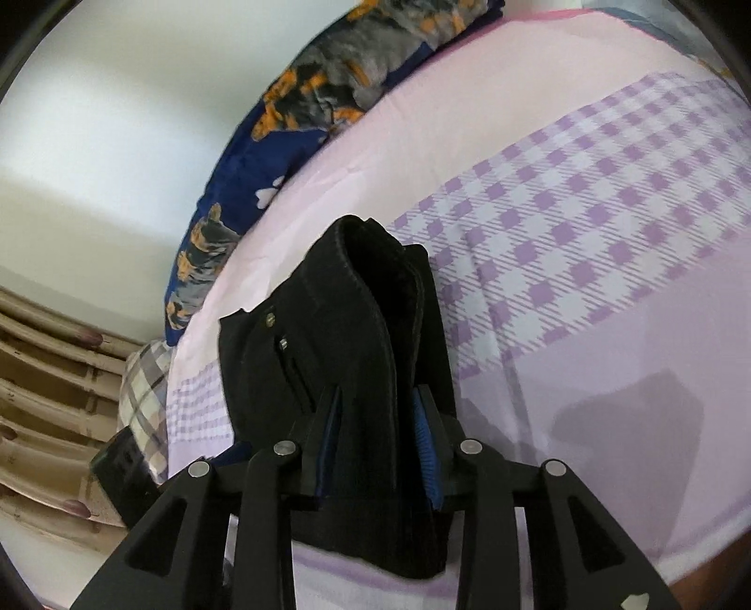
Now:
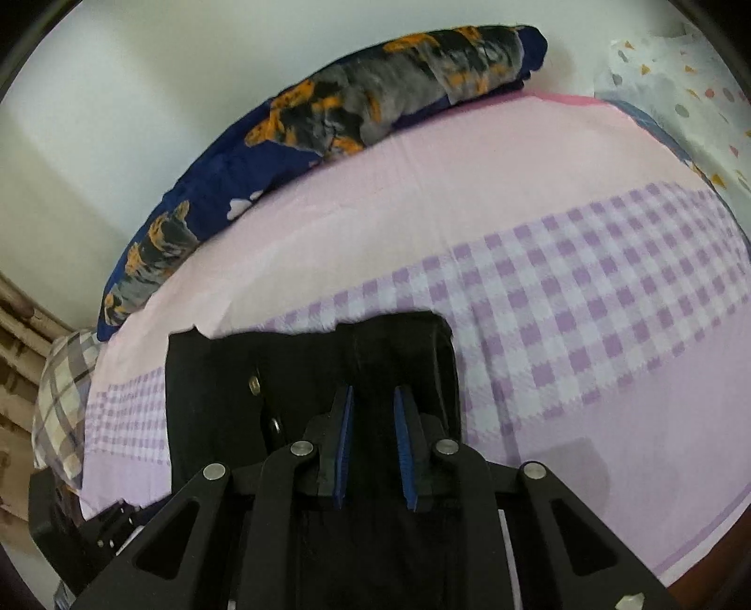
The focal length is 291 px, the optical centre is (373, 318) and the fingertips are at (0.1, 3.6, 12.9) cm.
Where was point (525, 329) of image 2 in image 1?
[520, 248]
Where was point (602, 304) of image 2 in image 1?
[605, 209]
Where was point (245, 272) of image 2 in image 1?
[277, 250]
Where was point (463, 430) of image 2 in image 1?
[464, 361]
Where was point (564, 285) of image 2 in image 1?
[559, 195]
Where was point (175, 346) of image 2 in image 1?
[224, 330]
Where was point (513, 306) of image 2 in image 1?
[505, 227]
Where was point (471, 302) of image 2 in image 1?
[465, 232]
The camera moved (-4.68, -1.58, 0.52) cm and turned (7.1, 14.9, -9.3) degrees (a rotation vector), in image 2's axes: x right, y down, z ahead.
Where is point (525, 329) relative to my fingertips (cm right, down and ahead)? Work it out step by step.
In image 1: (520, 248)
Lens distortion: significant, but it mostly cancels in the depth
Corrected for the turn = (520, 248) rotated by (-7.1, -14.9, 9.3) degrees = (438, 306)
Parallax in x = 438 - 525 = -87 px
Pixels from centre = 438 - 373 = 65 px
Depth = (focal length × move right - pixels from centre × move ahead) / parallax = (291 × (-4.68) - 65 × 0.52) / (-87) = (-1361.88 - 33.8) / (-87) = -1395.68 / (-87) = 16.0 cm
Right of the camera ≈ 9.3 cm
Down from the camera ≈ 0.6 cm
Offset = (right, down, depth) - fingertips = (9.3, 0.6, 16.0) - (0.1, 3.6, 12.9) = (9.2, -3.0, 3.1) cm
Between the fingers? no
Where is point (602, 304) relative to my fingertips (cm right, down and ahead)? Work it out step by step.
In image 1: (605, 209)
Lens distortion: significant, but it mostly cancels in the depth
Corrected for the turn = (605, 209) rotated by (-7.1, -14.9, 9.3) degrees = (505, 288)
Parallax in x = 505 - 602 = -97 px
Pixels from centre = 505 - 373 = 132 px
Depth = (focal length × move right - pixels from centre × move ahead) / parallax = (291 × (-4.68) - 132 × 0.52) / (-97) = (-1361.88 - 68.64) / (-97) = -1430.52 / (-97) = 14.7 cm
Right of the camera ≈ 15.0 cm
Down from the camera ≈ -0.9 cm
Offset = (right, down, depth) - fingertips = (15.0, -0.9, 14.7) - (0.1, 3.6, 12.9) = (14.9, -4.5, 1.8) cm
Between the fingers? no
